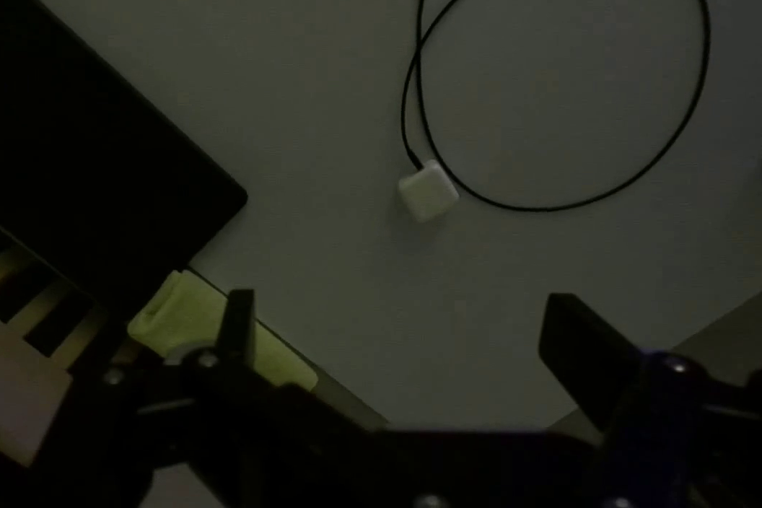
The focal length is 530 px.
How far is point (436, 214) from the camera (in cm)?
49.7
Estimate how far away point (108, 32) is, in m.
0.490
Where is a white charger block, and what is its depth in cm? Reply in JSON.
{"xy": [428, 189], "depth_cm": 48.9}
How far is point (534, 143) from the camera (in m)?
0.493
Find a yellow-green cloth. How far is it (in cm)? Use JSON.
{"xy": [177, 319], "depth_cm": 54.6}
